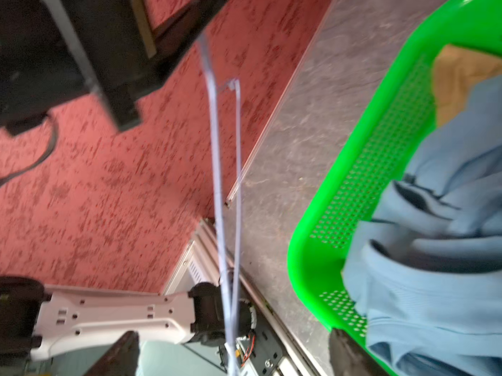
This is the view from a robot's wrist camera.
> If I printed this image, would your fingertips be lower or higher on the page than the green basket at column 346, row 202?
lower
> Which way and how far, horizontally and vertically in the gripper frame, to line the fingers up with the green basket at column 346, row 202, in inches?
right 6.1 inches / down 2.0 inches
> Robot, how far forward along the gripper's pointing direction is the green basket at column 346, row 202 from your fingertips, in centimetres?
roughly 23.5 centimetres
